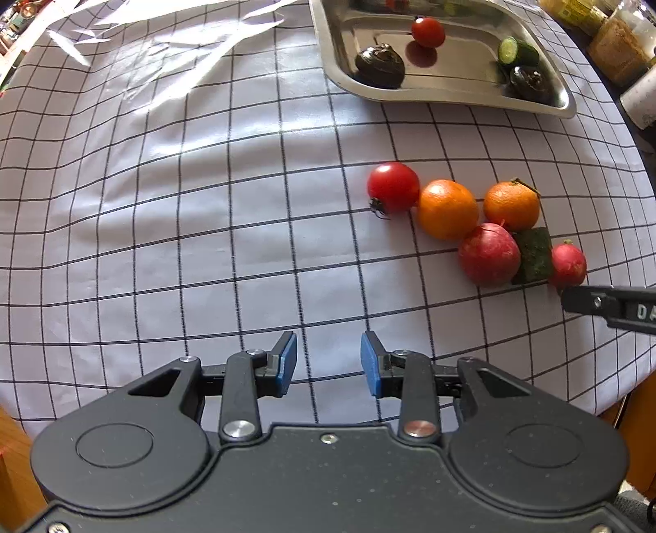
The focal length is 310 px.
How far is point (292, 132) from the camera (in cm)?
21.5
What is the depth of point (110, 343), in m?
0.19
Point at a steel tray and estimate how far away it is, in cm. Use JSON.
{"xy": [451, 98], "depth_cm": 18.8}
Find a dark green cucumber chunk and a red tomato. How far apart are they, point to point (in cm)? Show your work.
Dark green cucumber chunk: at (533, 254), depth ≈ 17.0 cm
Red tomato: at (393, 187), depth ≈ 18.2 cm
Difference in the image plane ≈ 10.4 cm
Depth difference = 18.2 - 17.0 = 1.2 cm
Straight-line distance = sqrt(difference in the image plane^2 + depth difference^2) = sqrt(10.4^2 + 1.2^2) = 10.5 cm
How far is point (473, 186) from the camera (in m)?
0.21
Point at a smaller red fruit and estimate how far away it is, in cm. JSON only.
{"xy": [567, 264], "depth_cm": 17.3}
